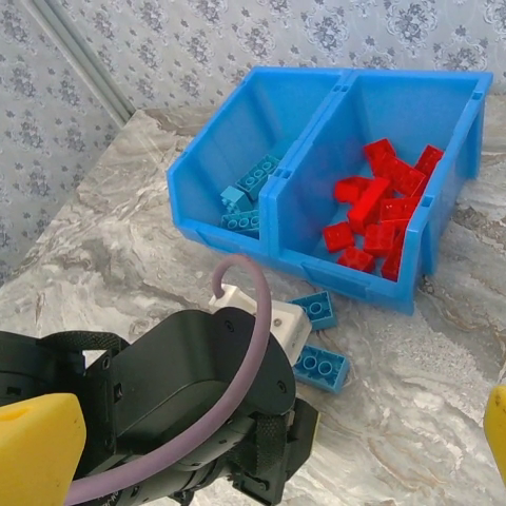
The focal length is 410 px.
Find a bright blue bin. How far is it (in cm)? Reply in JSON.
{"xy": [354, 108], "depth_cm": 48.1}
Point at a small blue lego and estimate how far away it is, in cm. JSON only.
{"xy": [316, 305], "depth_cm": 42.4}
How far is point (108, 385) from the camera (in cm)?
18.7
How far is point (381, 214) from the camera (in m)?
0.46
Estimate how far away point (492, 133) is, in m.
0.50
